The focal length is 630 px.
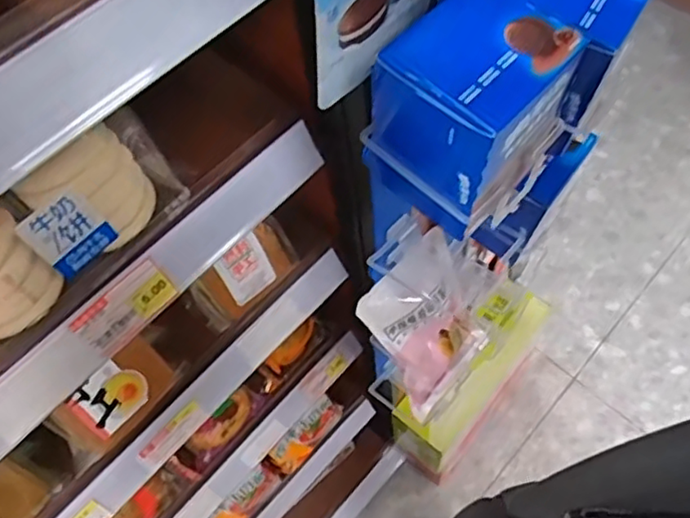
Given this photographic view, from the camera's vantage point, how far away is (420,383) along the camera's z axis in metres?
0.671

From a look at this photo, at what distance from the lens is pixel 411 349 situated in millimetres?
667

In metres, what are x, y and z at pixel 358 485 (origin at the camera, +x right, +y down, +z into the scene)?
(0.032, 0.491, 1.391)

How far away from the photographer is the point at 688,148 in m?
1.853

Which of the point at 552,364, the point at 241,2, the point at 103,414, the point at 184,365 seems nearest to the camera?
the point at 241,2

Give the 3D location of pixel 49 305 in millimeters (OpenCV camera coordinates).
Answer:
(-177, 27, 395)

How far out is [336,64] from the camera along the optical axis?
0.343 m

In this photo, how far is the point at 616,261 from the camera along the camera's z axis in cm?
169.2

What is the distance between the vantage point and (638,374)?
1.539 metres

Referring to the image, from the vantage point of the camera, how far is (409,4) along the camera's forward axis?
1.200 ft

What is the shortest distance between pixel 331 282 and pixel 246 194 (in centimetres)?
17.9

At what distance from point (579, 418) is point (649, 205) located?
2.215 feet

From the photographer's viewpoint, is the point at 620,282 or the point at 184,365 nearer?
the point at 184,365

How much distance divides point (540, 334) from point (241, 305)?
115.7cm

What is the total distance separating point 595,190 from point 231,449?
1386 millimetres

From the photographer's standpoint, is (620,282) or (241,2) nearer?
(241,2)

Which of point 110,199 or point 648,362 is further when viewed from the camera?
point 648,362

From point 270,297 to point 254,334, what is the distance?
0.041 meters

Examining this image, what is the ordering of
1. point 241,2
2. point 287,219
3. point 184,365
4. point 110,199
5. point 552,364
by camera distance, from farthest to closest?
point 552,364 → point 287,219 → point 184,365 → point 110,199 → point 241,2

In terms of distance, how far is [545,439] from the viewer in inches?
58.28

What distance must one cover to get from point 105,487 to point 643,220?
1609 mm

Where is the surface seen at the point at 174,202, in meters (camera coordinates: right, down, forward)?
(-0.112, -0.038, 0.427)

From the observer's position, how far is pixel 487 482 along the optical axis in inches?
56.62
